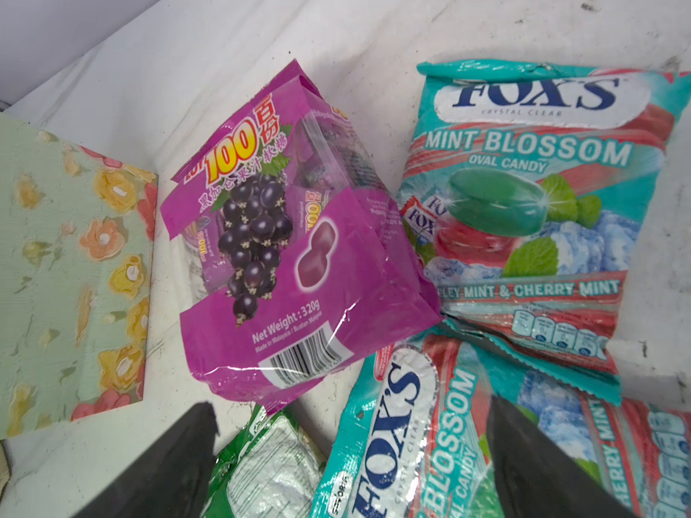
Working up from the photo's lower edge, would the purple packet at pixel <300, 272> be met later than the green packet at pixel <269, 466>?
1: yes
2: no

1

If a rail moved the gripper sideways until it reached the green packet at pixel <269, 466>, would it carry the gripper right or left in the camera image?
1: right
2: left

2

